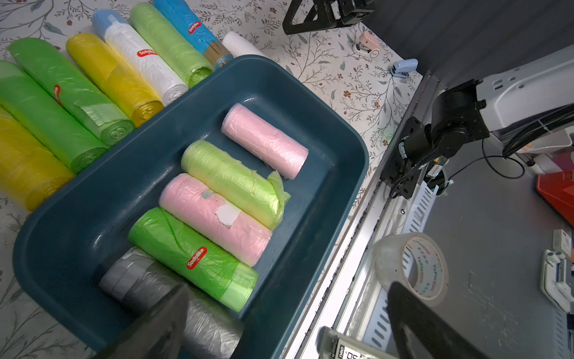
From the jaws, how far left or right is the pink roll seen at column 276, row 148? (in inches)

left 0.6 inches

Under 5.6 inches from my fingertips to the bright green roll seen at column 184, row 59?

no

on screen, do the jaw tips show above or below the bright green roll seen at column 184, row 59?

below

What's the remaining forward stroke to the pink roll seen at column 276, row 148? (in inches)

8.7 inches

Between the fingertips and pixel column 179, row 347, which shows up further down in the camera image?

pixel column 179, row 347

